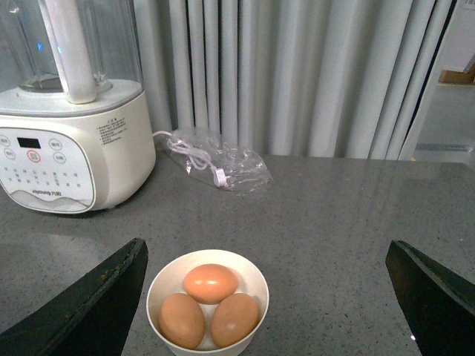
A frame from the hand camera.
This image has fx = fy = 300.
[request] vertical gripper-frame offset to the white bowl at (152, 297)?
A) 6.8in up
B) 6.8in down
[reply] B
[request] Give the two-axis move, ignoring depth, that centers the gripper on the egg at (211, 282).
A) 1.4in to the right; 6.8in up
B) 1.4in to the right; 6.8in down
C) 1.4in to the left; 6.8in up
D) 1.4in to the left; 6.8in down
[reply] D
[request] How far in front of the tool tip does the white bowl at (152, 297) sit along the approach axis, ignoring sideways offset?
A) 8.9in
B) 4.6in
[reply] B
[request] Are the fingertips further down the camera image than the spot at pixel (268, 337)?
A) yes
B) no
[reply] B
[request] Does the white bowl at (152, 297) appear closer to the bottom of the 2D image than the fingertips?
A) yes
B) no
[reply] A
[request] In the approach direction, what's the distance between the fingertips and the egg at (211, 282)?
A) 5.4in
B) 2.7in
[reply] A
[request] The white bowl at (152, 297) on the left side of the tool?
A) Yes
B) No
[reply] A
